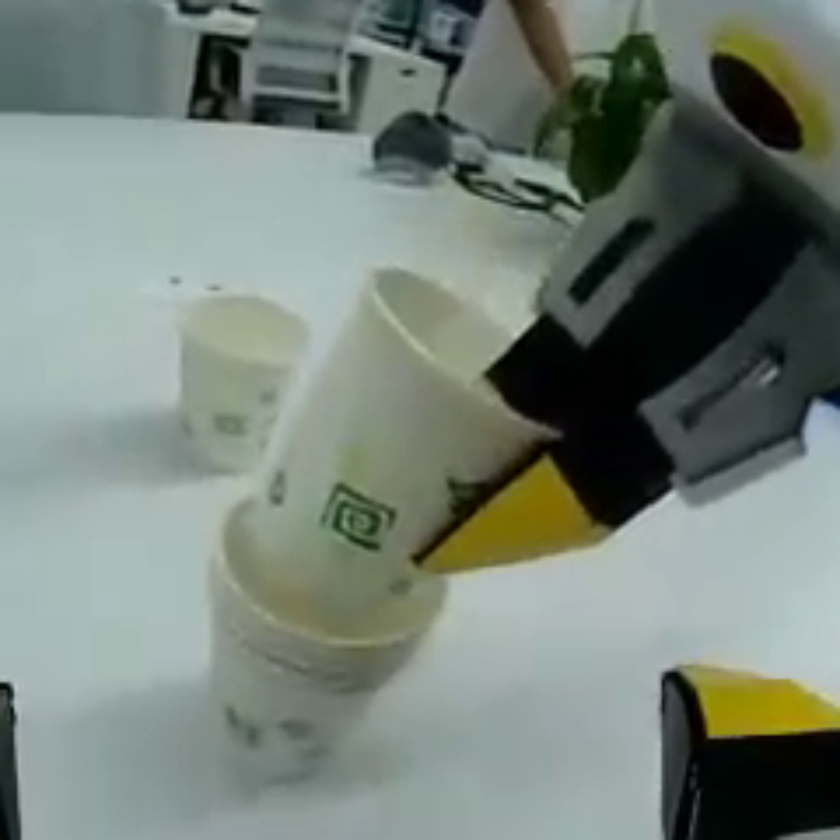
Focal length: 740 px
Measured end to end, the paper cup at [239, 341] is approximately 10.1cm.
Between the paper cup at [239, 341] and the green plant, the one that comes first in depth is the paper cup.
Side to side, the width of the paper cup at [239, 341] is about 5.6cm.
